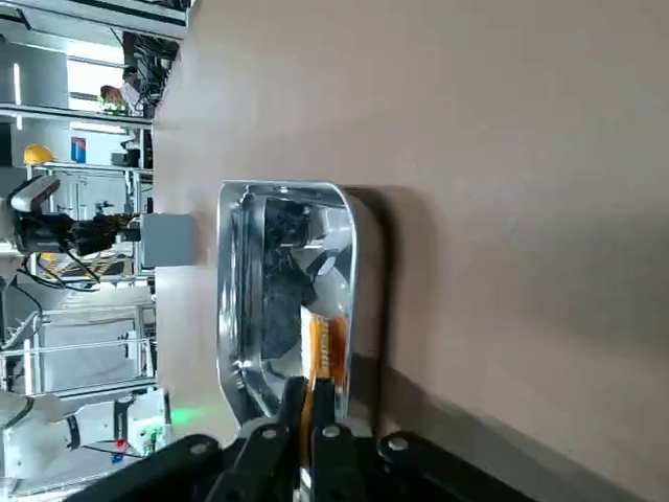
The handle near (x=306, y=420) is at a depth of 12.4 cm.
Between the spot at (x=156, y=401) and the spot at (x=615, y=426), the object deeper in the scene is the spot at (x=156, y=401).
Looking at the spot at (x=79, y=251) and the spot at (x=641, y=234), the camera sits closer to the spot at (x=641, y=234).
